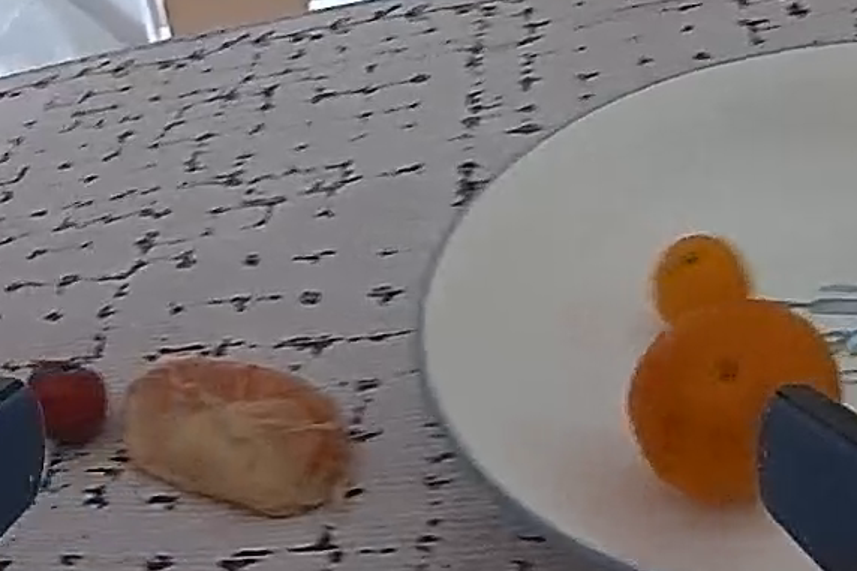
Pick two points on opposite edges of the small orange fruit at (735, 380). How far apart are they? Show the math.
Physical size ≈ 4.2 cm
Opposite edges: (660, 476), (791, 310)
Apparent size = √((791 − 660)² + (476 − 310)²) = 211 px
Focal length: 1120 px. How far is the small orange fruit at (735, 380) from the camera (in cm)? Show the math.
Depth = focal length × physical size ÷ apparent size = 1120 × 4.2 ÷ 211 = 22.3 cm
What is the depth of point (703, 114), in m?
0.32
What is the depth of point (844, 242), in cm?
28.3
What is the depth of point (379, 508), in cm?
24.9
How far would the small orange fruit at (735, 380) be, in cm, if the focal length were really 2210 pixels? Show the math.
Depth = focal length × physical size ÷ apparent size = 2210 × 4.2 ÷ 211 = 44.0 cm
